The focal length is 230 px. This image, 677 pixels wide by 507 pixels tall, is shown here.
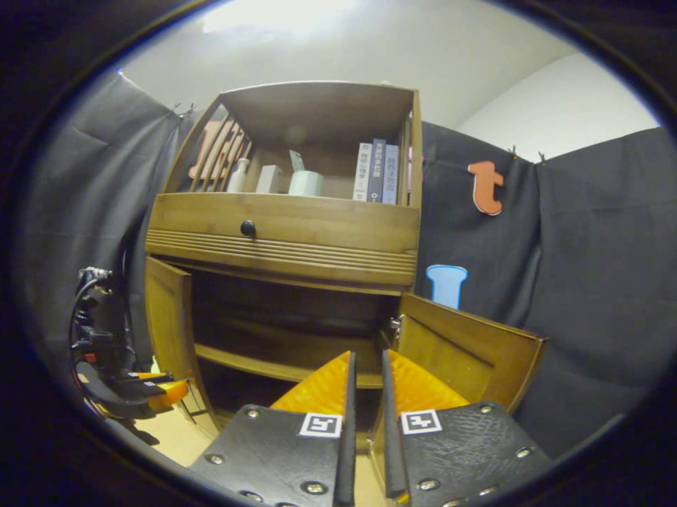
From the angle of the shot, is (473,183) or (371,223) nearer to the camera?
(371,223)

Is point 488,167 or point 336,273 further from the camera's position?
point 488,167

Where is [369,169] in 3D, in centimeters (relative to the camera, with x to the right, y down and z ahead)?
(9.3, -30.3, 66.9)

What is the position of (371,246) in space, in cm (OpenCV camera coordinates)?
(5.4, -1.4, 36.2)

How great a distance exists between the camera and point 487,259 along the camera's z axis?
78.8 cm

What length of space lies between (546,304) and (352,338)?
0.811m

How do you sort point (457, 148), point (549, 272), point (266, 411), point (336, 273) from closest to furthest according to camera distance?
point (266, 411) < point (336, 273) < point (549, 272) < point (457, 148)

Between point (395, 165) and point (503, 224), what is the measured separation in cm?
60.2

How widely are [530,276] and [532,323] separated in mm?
240

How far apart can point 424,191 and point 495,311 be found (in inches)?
25.93

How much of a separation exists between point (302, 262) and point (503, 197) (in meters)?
1.009

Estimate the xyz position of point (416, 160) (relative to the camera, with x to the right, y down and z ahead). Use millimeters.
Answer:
(165, -234, 438)

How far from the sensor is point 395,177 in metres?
0.648

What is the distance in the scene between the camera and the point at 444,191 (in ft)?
2.853

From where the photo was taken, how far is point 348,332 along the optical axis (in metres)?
0.699

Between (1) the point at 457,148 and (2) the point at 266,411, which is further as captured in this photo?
(1) the point at 457,148

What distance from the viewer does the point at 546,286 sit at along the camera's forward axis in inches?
25.22

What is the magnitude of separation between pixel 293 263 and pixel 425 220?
0.675 meters

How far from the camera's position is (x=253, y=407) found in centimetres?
6.8

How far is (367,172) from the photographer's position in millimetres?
668

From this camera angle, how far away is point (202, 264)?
0.357 meters

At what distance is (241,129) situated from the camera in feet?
2.227

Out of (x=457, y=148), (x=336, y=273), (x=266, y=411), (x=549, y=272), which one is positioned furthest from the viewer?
(x=457, y=148)
